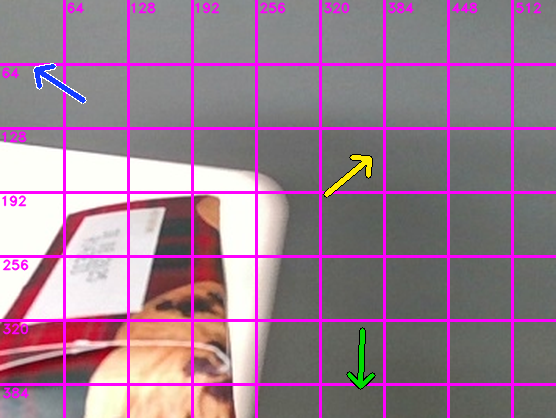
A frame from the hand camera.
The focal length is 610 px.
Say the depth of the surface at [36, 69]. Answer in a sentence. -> It's about 15.1 inches away.
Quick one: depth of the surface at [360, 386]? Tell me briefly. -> Somewhere near 18.0 inches.
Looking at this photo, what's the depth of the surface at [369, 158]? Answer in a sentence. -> The depth is 16.0 inches.
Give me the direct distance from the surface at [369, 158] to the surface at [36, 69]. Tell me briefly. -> Approximately 8.7 inches.
